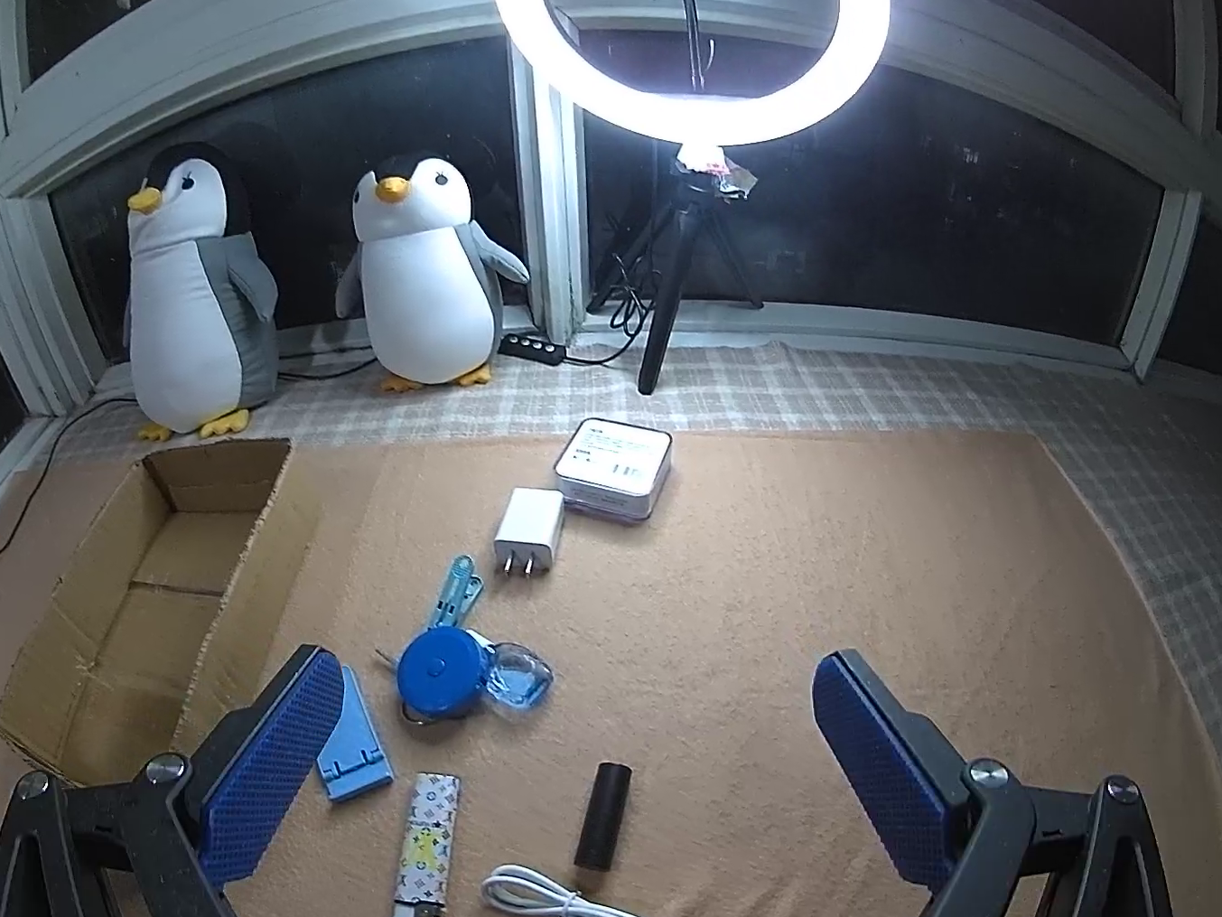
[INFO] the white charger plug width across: 3.8 centimetres
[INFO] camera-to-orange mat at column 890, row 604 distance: 30.4 centimetres
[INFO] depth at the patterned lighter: 20.6 centimetres
